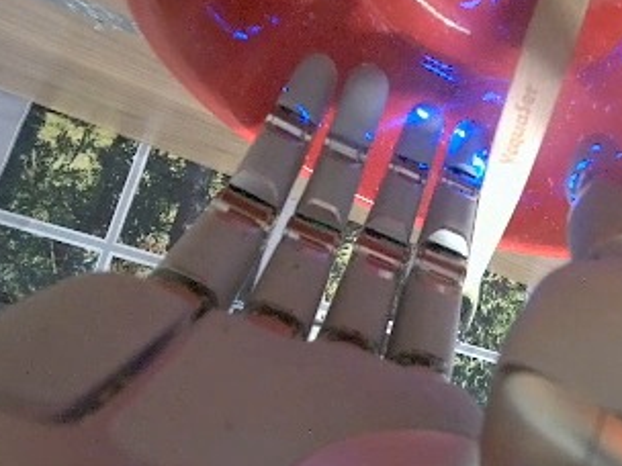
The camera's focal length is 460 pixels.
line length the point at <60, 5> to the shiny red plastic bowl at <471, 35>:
23cm
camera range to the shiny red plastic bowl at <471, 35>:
15cm
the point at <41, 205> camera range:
53cm
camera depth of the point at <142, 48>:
30cm
